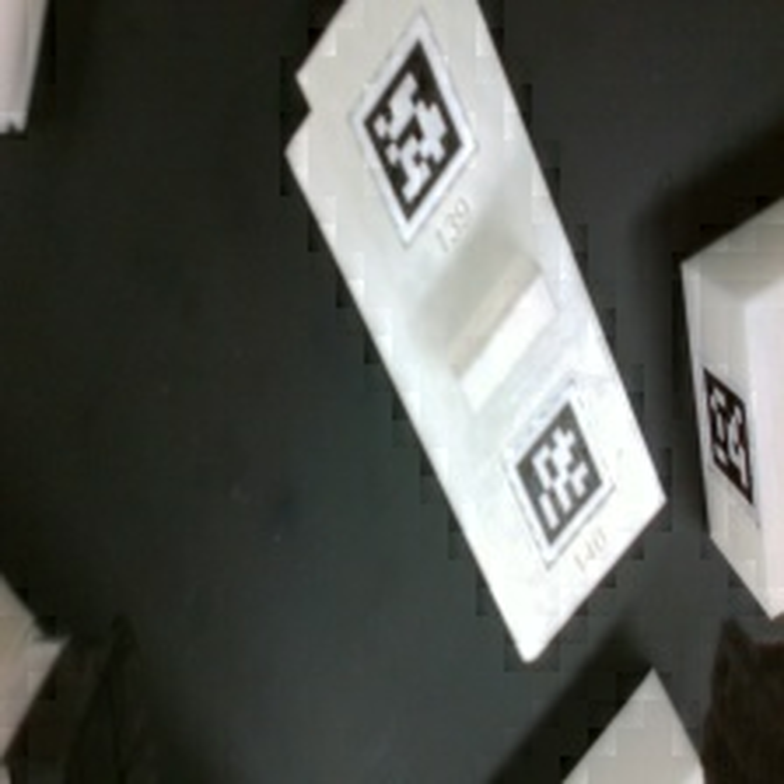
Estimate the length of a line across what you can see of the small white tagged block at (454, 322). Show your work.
Physical size: about 6.0 cm
Opposite edges: (379, 352), (578, 275)
Size in pixels = sqrt((578 - 379)^2 + (352 - 275)^2) = 213 px
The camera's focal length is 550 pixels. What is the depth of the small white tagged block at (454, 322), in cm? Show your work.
Distance = focal length * physical size / size in pixels = 550 * 6.0 / 213 = 15.5 cm
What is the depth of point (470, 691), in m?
0.198
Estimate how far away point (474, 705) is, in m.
0.200
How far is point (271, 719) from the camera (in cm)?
19.4
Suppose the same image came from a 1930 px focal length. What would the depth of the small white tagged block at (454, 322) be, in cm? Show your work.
Distance = focal length * physical size / size in pixels = 1930 * 6.0 / 213 = 54.4 cm
